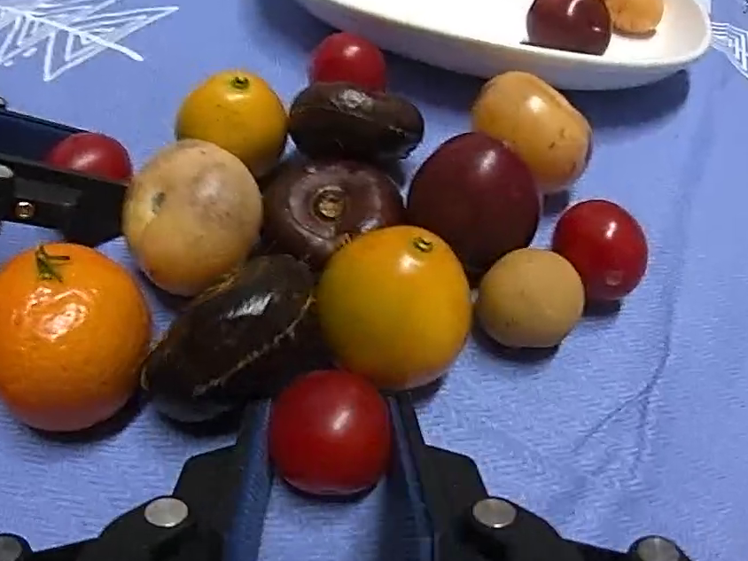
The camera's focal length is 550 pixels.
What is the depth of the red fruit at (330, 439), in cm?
11.5
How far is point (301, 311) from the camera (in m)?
0.115
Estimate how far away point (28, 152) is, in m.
0.165
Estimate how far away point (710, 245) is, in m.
0.169
